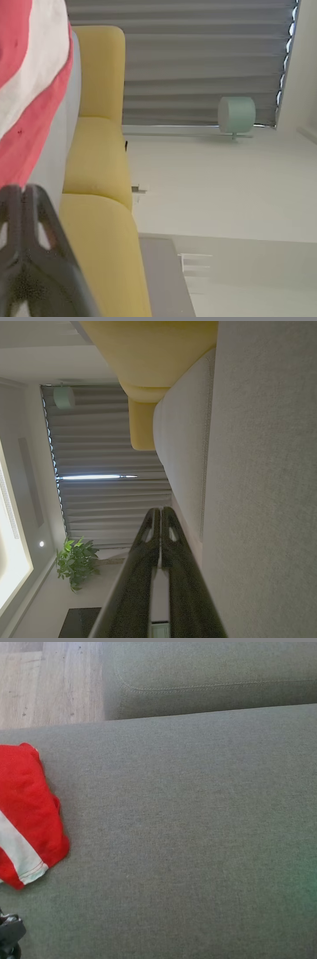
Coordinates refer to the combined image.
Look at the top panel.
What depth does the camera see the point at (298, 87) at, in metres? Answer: 3.947 metres.
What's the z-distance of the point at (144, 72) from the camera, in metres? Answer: 3.729 metres.
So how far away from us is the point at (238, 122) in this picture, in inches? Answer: 136.4 inches.
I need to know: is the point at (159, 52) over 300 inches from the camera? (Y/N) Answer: N.
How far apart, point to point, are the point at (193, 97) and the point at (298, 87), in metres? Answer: 0.841 metres.
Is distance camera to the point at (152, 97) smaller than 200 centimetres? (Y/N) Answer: N.
